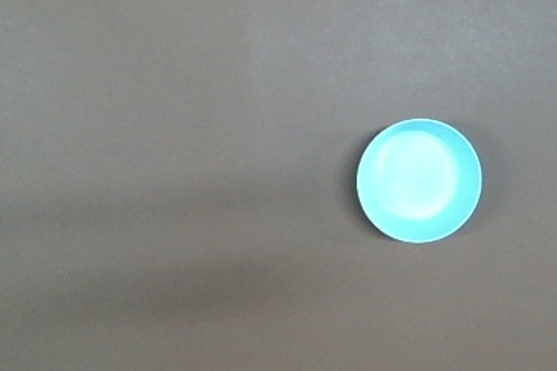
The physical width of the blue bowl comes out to 4.8 inches.
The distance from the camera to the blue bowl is 23.7 inches.
